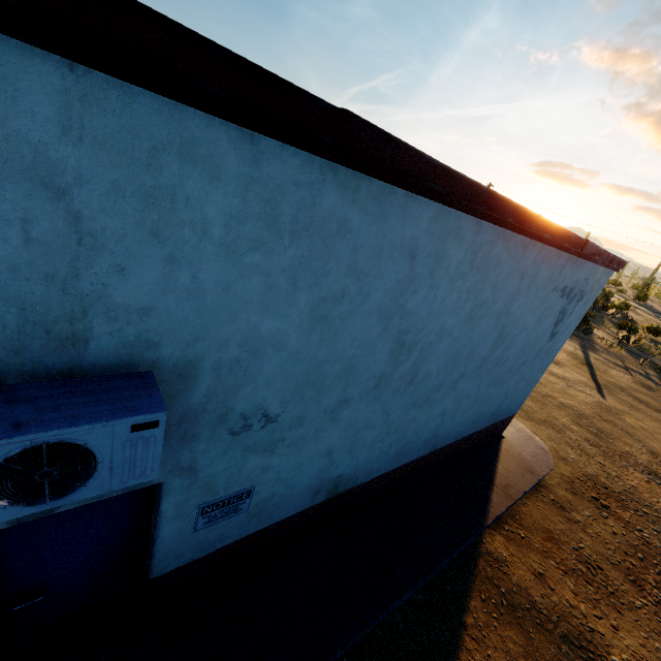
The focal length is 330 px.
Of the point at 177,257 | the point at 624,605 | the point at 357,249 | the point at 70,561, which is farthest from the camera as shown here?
the point at 624,605

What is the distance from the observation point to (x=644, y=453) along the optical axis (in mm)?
10672

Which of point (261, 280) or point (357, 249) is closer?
point (261, 280)

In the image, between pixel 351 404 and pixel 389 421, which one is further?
pixel 389 421

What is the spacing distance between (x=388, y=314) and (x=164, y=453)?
2.26 metres

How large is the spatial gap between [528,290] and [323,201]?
162 inches

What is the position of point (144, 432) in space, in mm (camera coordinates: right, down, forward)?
(-1012, 552, 1794)

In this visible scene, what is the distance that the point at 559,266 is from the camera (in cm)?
519

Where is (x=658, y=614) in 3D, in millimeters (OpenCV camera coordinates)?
(5550, 4798, 5594)

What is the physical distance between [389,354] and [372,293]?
0.96 m

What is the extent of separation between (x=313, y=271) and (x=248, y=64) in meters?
1.24

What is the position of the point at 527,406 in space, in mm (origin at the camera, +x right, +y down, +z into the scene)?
(6674, 2575, 11211)

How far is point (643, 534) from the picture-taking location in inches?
286

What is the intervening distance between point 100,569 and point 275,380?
94.3 inches

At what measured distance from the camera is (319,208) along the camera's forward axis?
2.20 m

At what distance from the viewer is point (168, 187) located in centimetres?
165

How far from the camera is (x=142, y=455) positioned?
1.87 m

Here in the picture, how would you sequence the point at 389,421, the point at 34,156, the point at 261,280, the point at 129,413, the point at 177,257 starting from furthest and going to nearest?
the point at 389,421, the point at 261,280, the point at 177,257, the point at 129,413, the point at 34,156

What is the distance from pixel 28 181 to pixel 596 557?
9.43 metres

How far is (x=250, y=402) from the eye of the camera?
276 cm

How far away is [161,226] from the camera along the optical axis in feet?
5.64

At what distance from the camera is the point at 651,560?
6.66 metres
